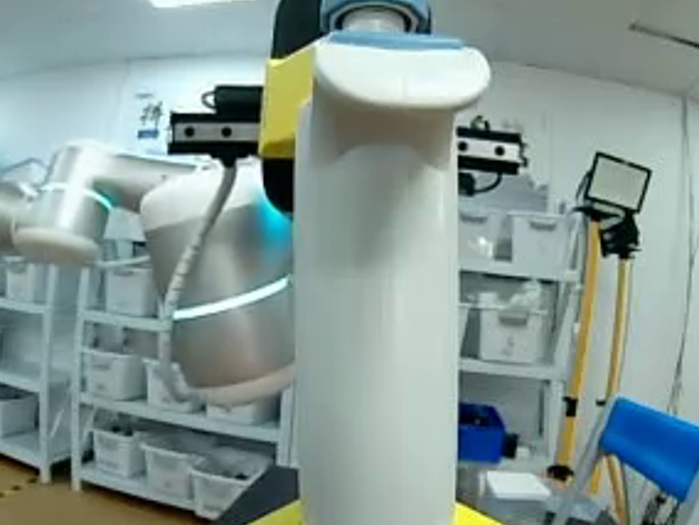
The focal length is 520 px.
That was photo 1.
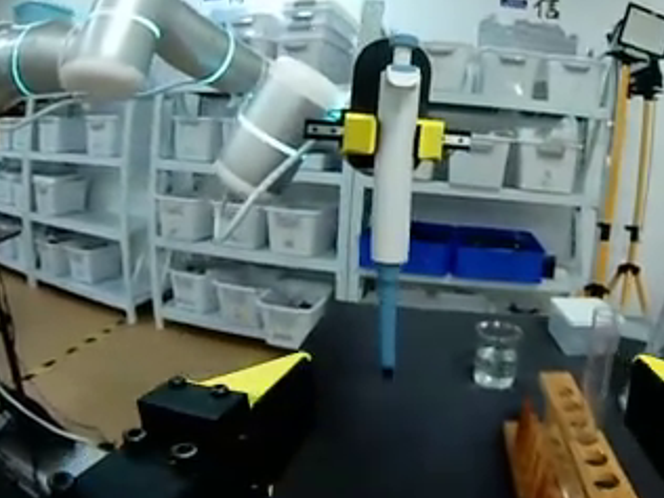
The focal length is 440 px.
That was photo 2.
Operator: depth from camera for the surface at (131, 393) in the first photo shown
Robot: ~2.38 m
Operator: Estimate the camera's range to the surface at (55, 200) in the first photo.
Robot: ~0.68 m
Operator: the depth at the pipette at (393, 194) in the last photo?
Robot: ~0.27 m
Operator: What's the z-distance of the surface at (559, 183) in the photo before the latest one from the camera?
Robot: ~2.66 m
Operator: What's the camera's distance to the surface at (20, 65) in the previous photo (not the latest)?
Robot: ~3.12 m
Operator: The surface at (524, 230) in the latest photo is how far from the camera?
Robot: ~2.36 m
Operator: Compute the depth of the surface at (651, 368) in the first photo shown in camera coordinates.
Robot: ~2.45 m
